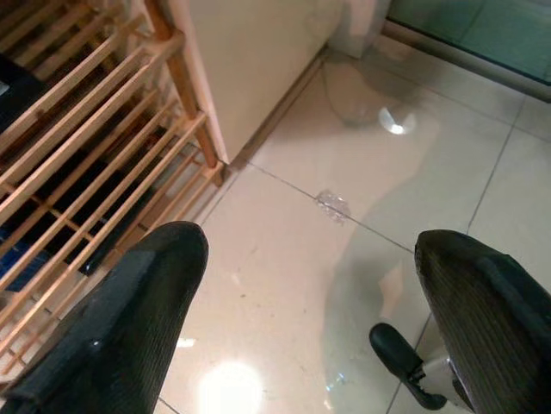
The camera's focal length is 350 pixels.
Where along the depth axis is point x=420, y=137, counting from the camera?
0.885 m.

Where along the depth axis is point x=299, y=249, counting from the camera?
0.800 m.

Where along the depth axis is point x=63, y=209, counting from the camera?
0.594 m.

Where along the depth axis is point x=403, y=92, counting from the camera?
0.926 m.

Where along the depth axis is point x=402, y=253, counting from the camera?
0.800 m.

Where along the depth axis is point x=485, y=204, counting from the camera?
0.834 m.

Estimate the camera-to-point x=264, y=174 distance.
0.859 m.

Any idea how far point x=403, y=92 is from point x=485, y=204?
0.350 m.

